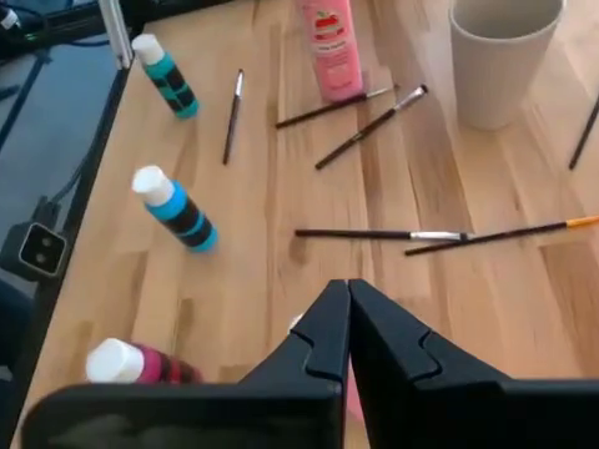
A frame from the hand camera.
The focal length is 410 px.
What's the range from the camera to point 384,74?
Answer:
About 0.457 m
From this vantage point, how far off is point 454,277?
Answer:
About 0.321 m
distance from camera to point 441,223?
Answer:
About 0.347 m
